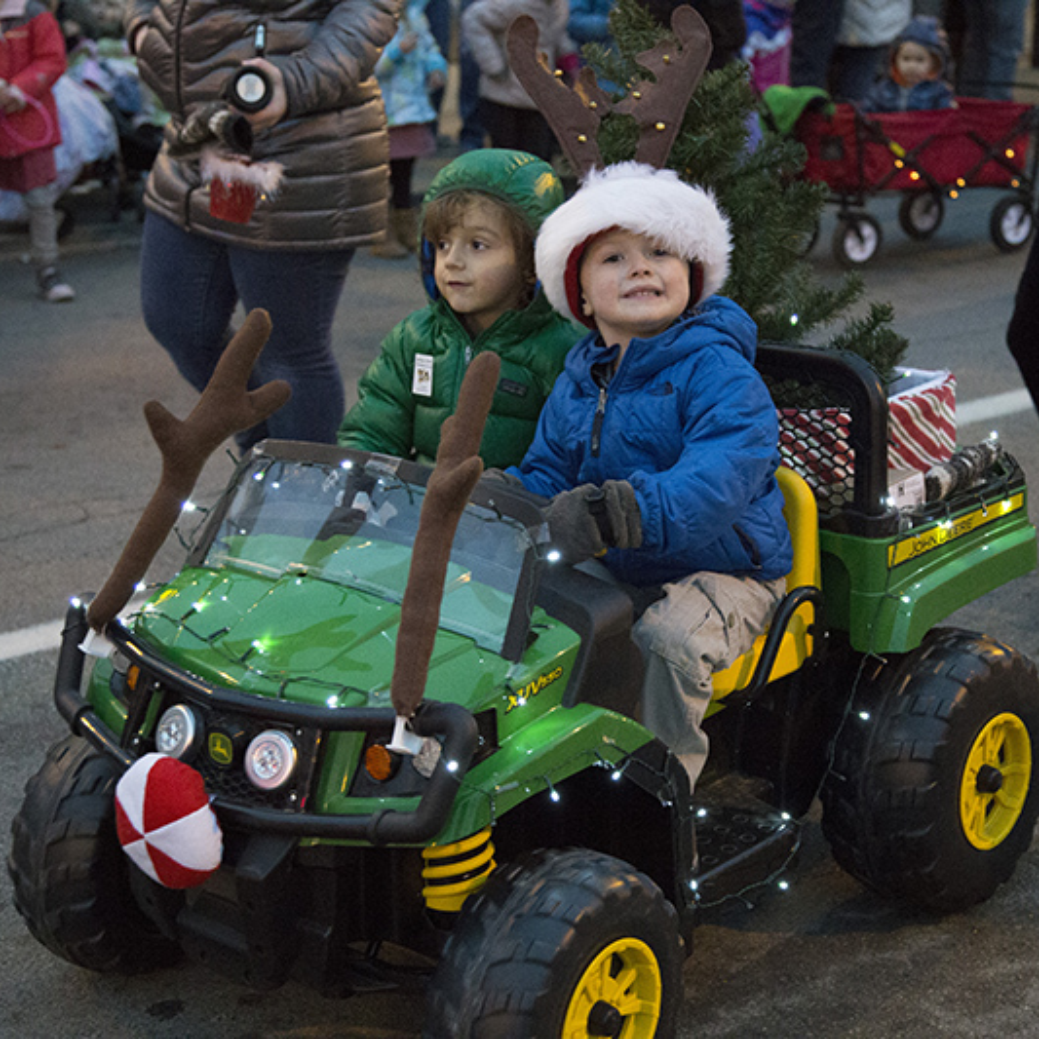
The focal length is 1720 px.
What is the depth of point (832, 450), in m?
3.436
